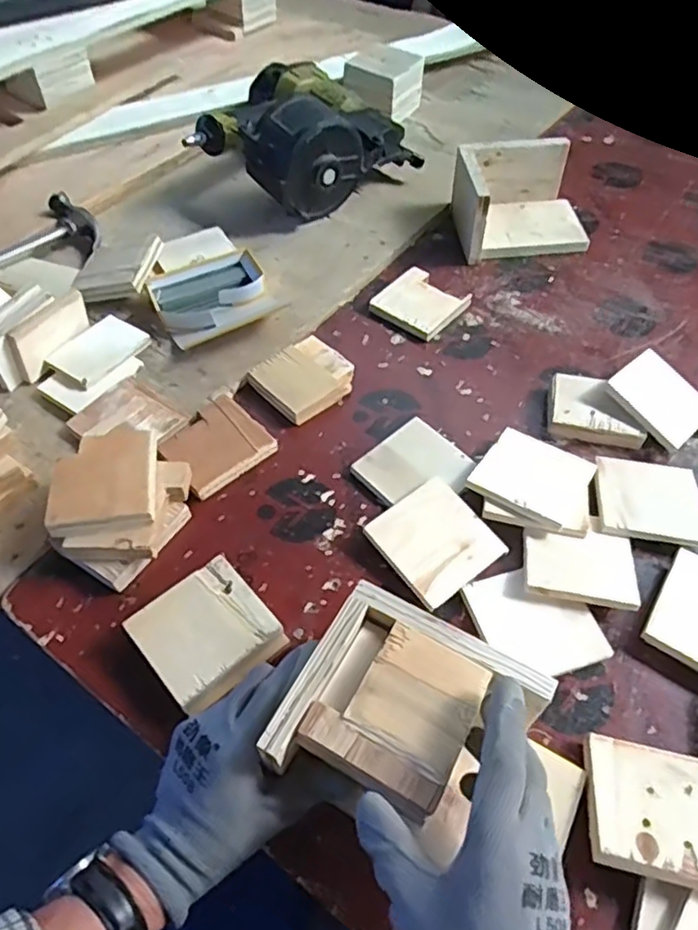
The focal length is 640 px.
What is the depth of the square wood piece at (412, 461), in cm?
60.2
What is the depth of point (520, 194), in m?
0.758
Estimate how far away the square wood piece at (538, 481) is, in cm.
58.5
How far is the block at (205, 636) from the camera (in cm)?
50.0
